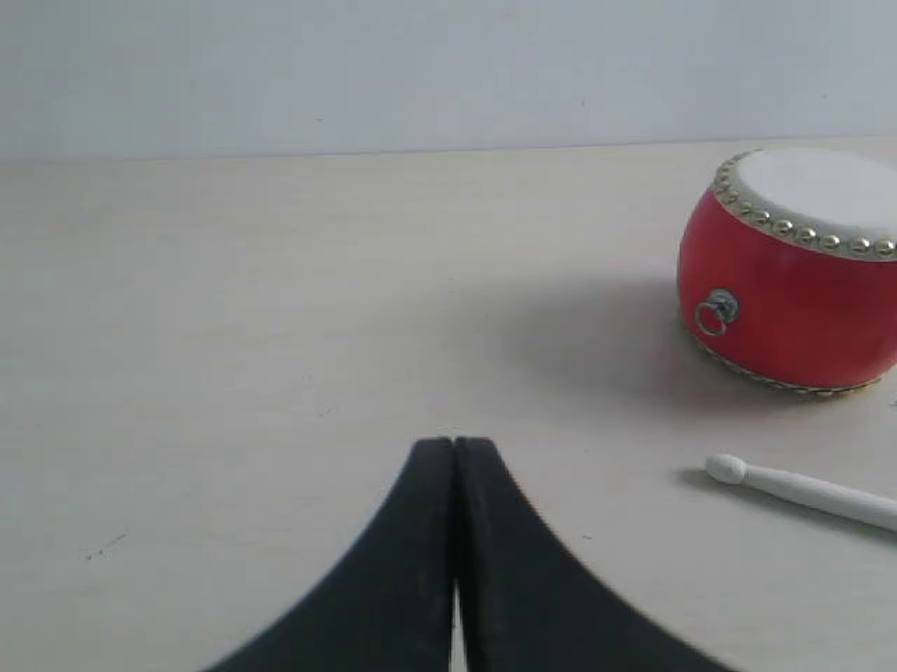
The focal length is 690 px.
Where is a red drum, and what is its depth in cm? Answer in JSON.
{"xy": [789, 258], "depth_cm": 34.5}
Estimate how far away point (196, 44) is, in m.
0.59
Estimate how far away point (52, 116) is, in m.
0.61
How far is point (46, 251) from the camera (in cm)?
50.3
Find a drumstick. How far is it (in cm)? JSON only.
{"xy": [815, 493], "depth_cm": 32.8}
